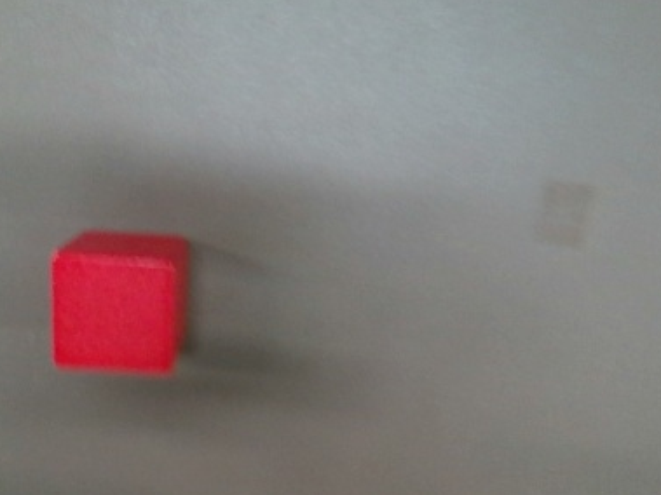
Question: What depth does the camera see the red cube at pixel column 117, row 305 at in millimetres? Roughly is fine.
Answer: About 259mm

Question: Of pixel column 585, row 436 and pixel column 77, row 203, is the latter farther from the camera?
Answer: No

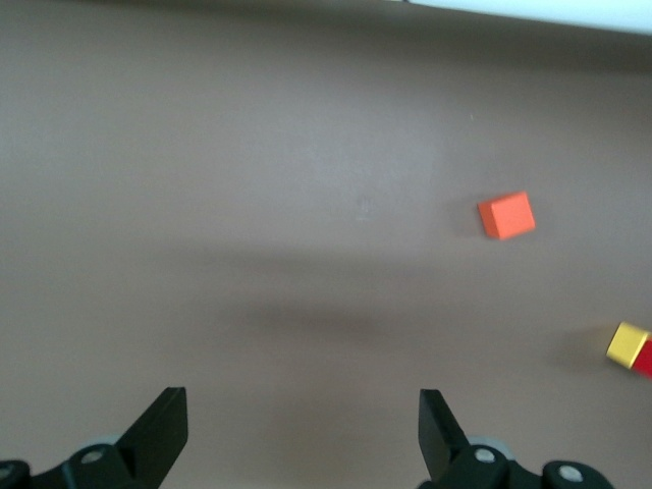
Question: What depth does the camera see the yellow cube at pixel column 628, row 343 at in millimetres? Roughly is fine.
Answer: About 560mm

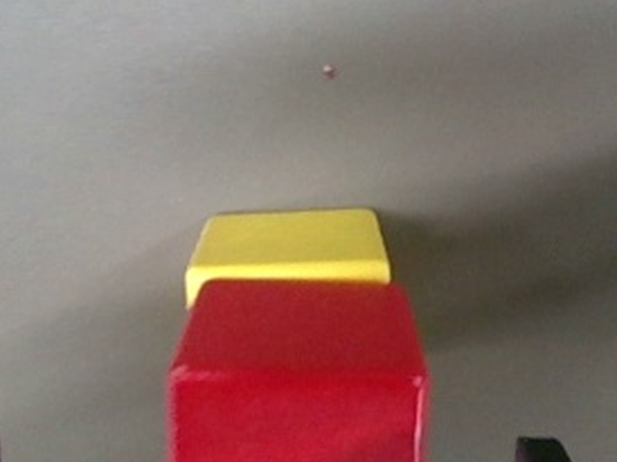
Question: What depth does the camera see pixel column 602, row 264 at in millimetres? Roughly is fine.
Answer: About 267mm

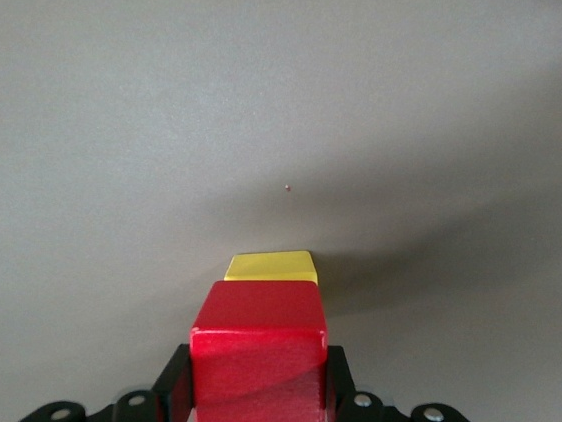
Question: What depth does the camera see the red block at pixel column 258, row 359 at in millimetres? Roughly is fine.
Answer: About 143mm

